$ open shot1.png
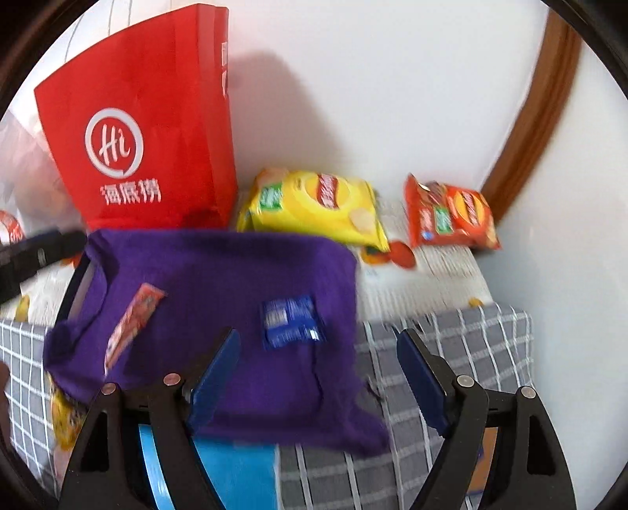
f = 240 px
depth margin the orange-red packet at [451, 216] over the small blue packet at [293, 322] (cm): 11
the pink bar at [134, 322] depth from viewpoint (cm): 18
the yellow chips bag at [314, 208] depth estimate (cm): 29
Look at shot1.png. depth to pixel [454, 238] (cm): 33
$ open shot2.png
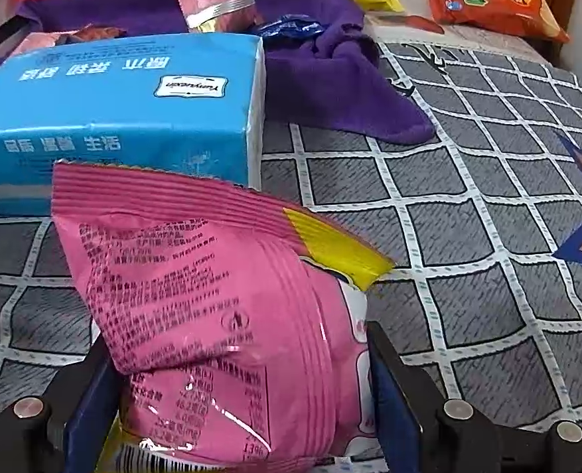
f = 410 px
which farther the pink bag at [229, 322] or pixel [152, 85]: pixel [152, 85]
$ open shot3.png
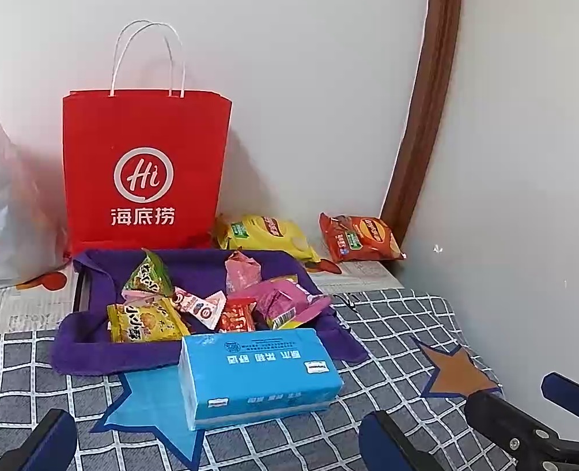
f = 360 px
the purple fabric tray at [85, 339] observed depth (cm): 34
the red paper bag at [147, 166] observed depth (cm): 46
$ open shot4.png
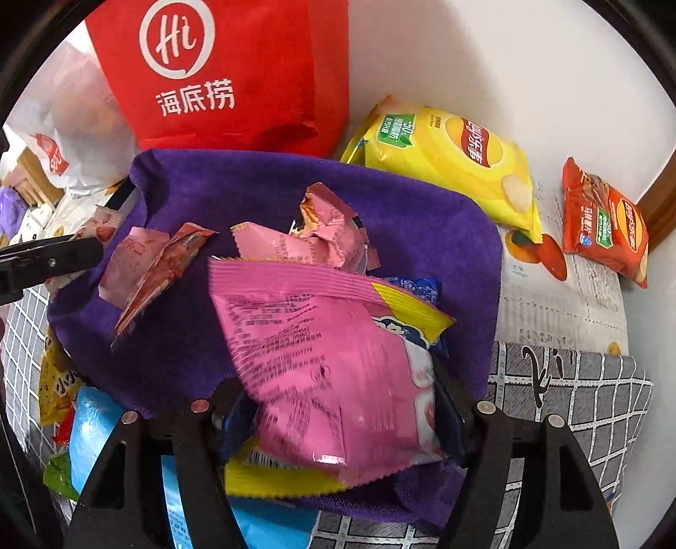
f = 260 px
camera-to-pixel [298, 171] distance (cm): 18
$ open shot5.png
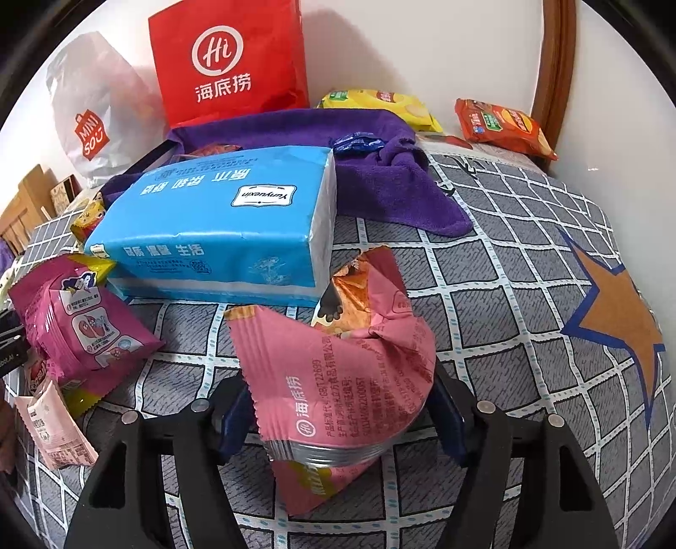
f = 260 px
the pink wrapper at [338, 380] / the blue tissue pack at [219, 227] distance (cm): 7
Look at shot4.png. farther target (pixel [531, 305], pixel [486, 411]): pixel [531, 305]
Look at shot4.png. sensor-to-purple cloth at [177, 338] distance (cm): 15
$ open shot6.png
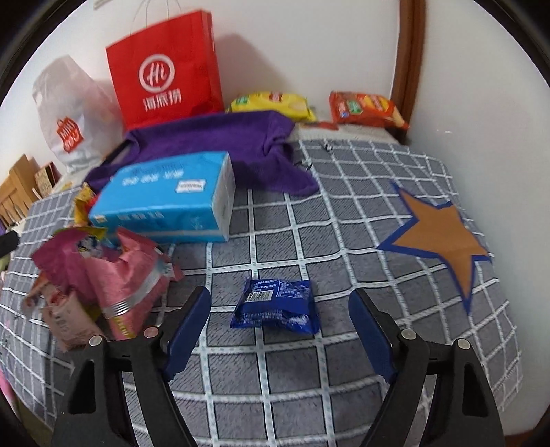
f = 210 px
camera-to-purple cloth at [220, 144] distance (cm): 33
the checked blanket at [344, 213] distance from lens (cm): 22
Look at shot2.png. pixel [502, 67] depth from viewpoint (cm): 30
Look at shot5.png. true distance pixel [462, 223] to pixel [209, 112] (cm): 38
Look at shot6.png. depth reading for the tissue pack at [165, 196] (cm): 16
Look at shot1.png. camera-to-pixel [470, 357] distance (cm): 23
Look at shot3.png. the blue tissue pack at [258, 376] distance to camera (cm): 31
